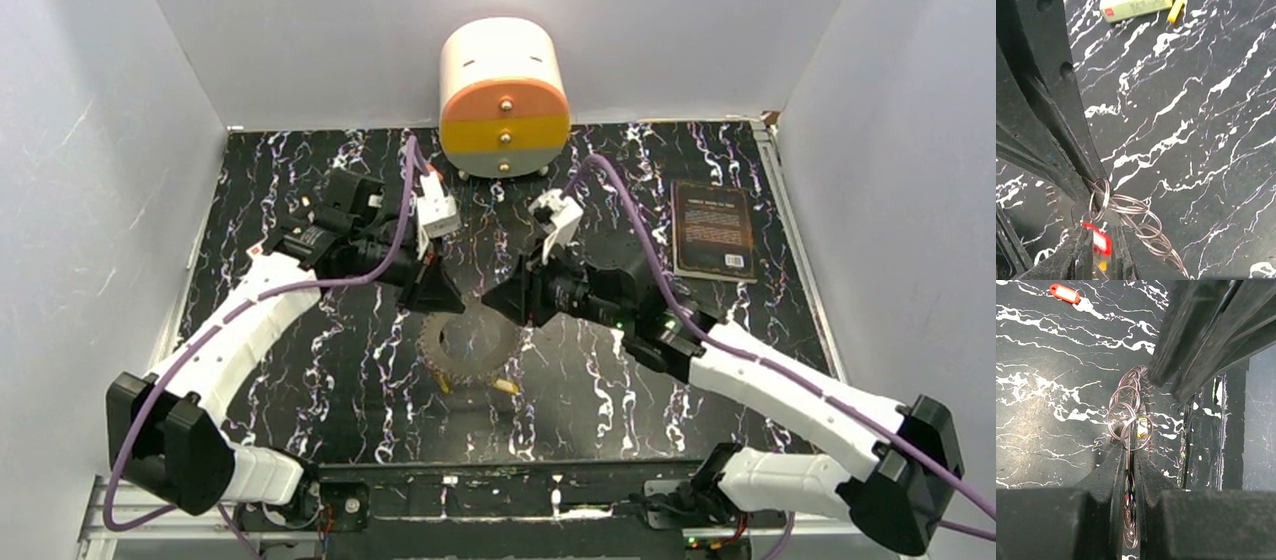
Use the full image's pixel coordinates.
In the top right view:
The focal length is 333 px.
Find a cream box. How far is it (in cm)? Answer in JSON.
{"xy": [1133, 0], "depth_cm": 49.7}
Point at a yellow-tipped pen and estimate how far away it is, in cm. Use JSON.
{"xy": [1178, 3], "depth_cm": 48.7}
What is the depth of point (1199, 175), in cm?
39.3
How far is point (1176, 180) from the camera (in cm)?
40.4
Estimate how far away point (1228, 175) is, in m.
0.38
